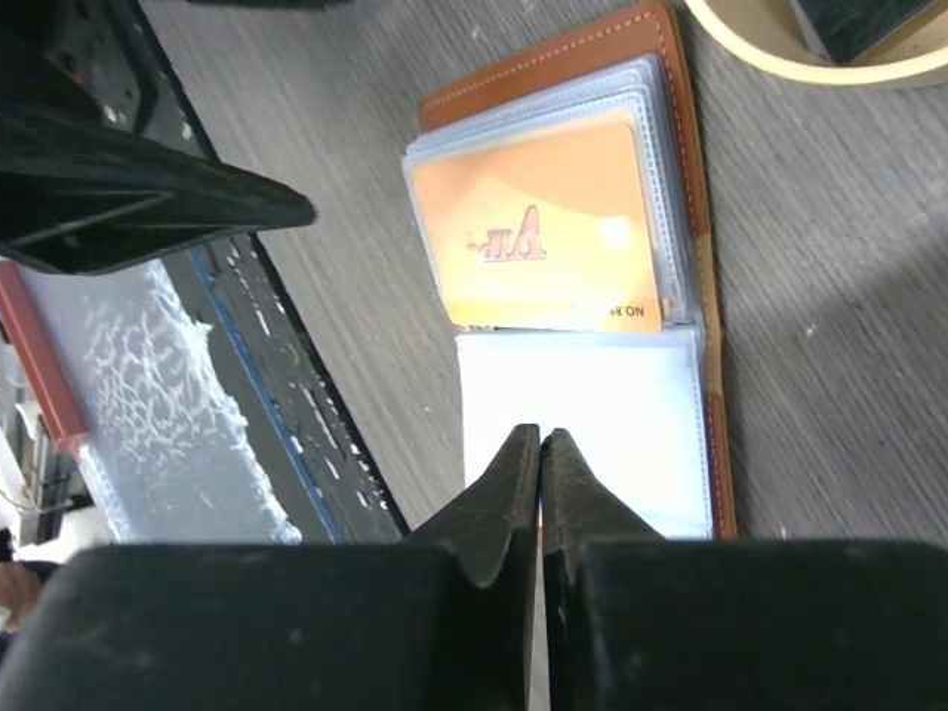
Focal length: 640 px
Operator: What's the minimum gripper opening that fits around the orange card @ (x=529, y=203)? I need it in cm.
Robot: 5.4
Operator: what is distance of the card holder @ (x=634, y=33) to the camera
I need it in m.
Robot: 0.157
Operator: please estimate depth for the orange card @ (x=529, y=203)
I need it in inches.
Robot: 7.1
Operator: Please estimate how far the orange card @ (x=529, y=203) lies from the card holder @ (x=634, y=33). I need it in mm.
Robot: 51
